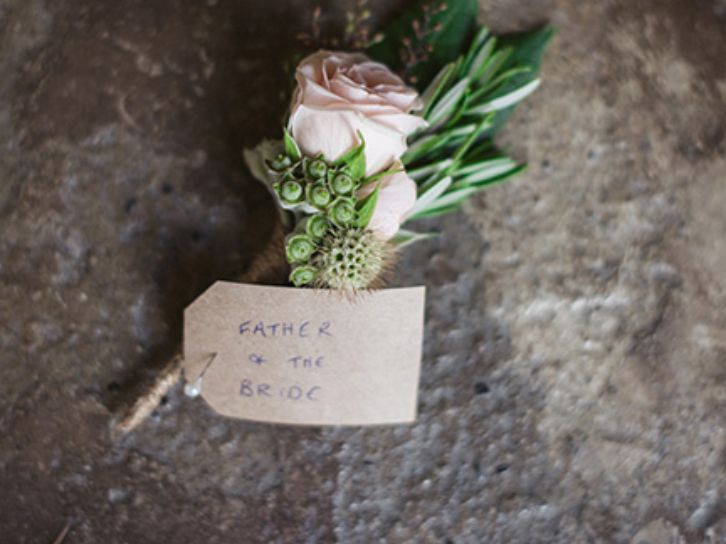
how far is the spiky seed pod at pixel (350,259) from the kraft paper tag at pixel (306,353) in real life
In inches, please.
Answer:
1.5 in
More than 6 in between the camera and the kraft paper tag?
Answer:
yes
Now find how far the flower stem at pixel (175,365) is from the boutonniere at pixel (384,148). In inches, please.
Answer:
3.5 in
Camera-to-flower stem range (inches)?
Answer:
8.6 in
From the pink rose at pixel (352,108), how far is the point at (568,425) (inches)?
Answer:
4.9 in
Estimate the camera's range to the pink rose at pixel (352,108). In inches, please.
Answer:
7.0 in
